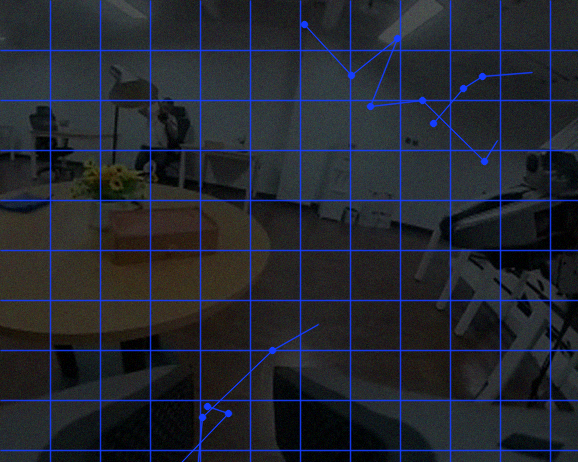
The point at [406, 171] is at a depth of 3.9 m.
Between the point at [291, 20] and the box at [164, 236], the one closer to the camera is the box at [164, 236].
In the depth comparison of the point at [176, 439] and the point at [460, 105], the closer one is the point at [176, 439].
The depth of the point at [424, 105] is 3.6 m.
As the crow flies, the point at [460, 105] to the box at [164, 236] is 4.6 m.
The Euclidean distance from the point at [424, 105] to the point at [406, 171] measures 1.0 m.
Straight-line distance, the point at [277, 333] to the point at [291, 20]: 3.8 m.
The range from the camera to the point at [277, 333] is 1.5 m.
